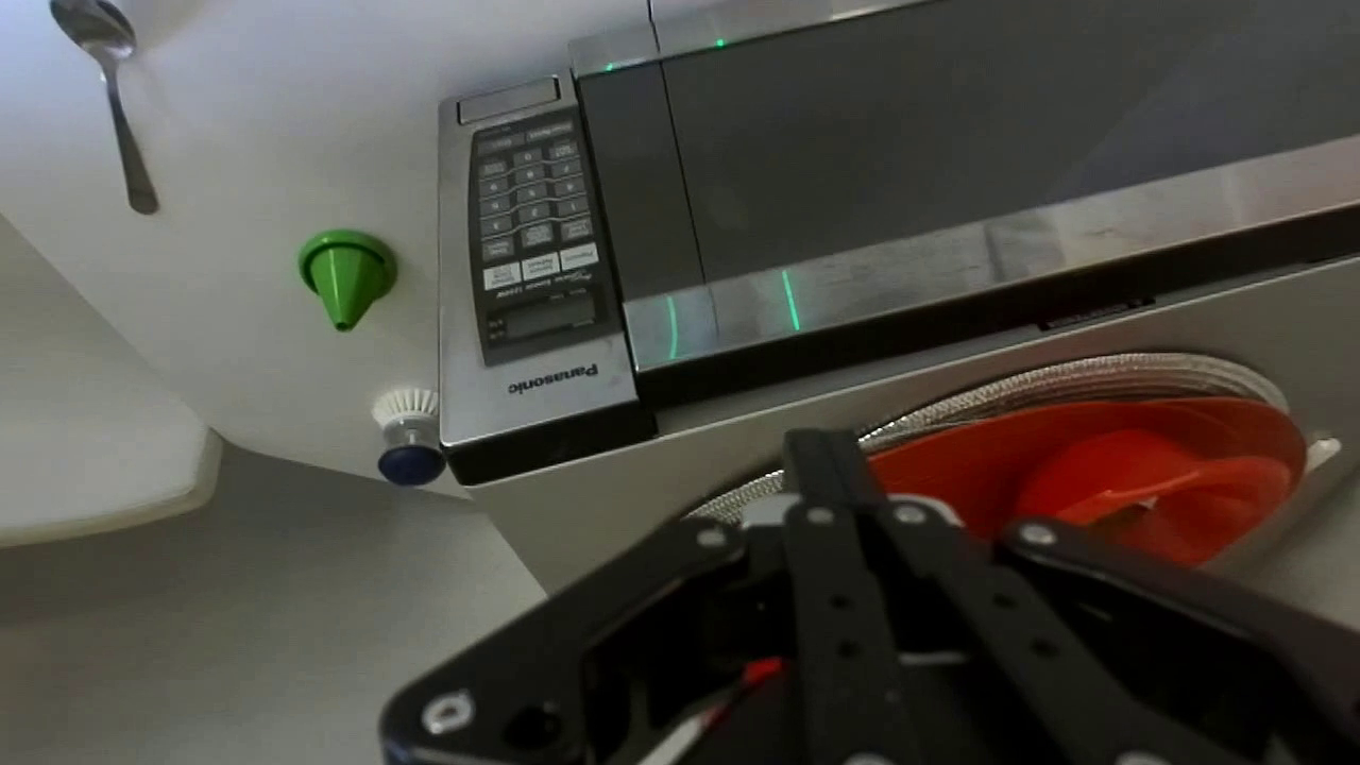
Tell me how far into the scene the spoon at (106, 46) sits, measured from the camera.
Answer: Around 46cm.
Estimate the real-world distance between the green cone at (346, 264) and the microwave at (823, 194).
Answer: Around 38cm.
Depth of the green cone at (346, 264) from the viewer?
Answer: Around 59cm.
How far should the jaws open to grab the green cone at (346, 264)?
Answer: Around 6cm.
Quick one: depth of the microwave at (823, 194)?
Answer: Around 38cm.
